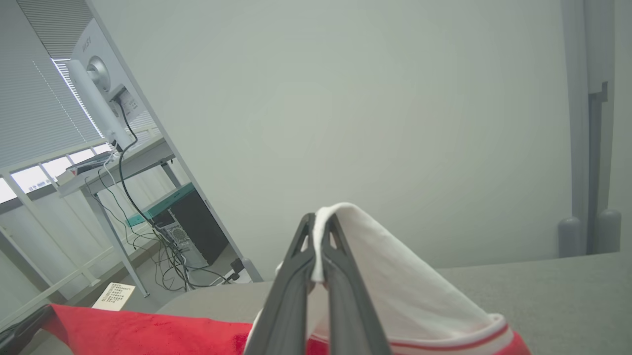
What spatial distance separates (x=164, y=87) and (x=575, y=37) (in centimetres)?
80.2

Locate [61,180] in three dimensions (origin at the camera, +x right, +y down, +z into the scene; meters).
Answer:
(-1.050, 0.015, 0.975)

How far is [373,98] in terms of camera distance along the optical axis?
49.5 centimetres

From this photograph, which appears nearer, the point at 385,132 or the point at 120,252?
the point at 385,132

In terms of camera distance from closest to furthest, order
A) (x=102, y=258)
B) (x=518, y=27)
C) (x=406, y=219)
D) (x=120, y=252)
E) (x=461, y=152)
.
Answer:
1. (x=518, y=27)
2. (x=461, y=152)
3. (x=406, y=219)
4. (x=120, y=252)
5. (x=102, y=258)

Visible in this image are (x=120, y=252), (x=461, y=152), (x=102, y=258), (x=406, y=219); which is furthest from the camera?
(x=102, y=258)

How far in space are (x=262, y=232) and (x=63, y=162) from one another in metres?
1.33

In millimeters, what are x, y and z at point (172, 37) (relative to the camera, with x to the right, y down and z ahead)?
(-307, -301, 517)

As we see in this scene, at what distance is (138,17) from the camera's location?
1.681 ft

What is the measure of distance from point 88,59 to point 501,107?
110.0cm

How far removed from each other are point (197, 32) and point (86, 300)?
1730 millimetres

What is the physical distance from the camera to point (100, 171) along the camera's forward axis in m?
0.86

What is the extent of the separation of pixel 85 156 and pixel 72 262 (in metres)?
0.62

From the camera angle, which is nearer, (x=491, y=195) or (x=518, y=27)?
(x=518, y=27)

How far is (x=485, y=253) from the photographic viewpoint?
0.56m

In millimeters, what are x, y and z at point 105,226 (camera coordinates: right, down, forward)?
(-968, 232, 1108)

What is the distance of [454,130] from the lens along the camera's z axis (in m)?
0.47

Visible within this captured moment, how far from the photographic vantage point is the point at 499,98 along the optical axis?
0.43 m

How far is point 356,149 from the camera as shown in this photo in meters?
0.56

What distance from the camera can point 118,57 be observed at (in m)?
0.57

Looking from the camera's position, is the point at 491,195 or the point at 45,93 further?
the point at 45,93

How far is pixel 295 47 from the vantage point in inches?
18.79

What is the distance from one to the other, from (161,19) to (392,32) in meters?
0.47
